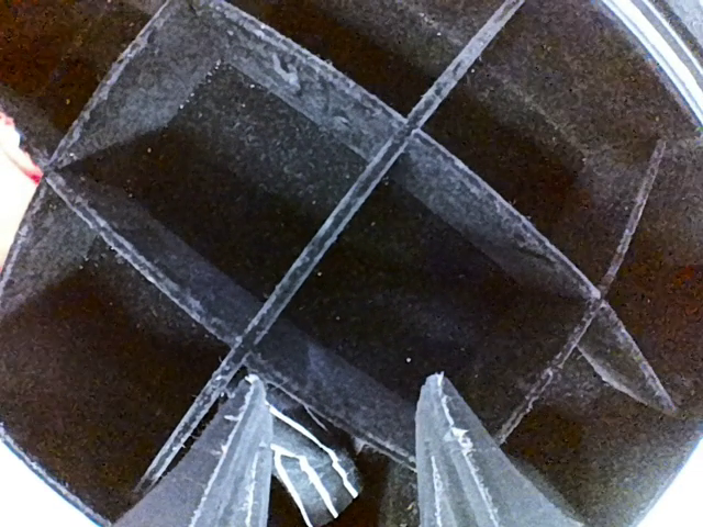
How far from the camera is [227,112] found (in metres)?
0.148

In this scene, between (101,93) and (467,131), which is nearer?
(101,93)

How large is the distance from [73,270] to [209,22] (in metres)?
0.122

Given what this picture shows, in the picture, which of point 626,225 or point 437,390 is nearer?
point 437,390

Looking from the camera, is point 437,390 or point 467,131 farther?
point 467,131

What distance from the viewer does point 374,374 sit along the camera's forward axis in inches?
6.31

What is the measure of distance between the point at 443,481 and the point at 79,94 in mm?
212

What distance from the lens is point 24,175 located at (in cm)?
14.4

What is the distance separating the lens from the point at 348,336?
158 millimetres

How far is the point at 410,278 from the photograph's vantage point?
15.7cm

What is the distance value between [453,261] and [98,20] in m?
0.217

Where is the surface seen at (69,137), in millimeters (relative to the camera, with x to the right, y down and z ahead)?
(-90, -42, 98)

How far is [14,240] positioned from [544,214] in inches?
8.65

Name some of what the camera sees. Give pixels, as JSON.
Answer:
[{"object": "black sock", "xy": [313, 474]}]

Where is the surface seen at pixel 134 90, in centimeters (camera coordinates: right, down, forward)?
(-7.4, -6.3, 11.1)

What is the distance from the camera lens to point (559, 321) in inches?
4.60

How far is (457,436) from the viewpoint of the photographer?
55mm

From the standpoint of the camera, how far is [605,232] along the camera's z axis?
0.115m
